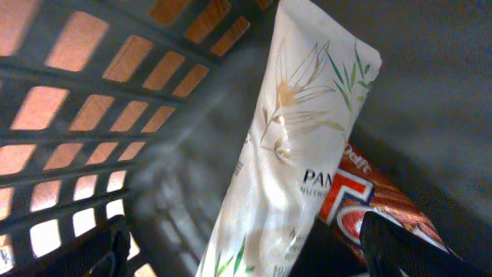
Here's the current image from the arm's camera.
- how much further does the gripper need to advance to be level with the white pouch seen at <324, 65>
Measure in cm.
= 3.4
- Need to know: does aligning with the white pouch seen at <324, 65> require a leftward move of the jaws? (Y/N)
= N
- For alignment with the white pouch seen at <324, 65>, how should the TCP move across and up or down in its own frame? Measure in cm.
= 3.2 to the right / 5.5 up
